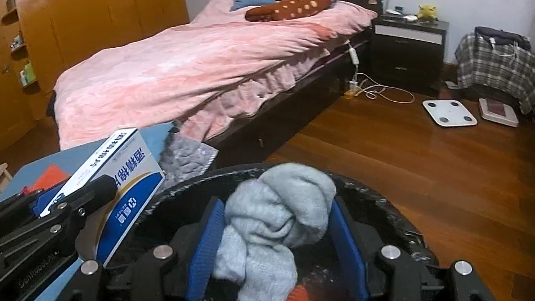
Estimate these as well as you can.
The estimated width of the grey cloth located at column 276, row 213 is 3.9 centimetres.
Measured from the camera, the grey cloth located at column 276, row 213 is 11.1 centimetres away.
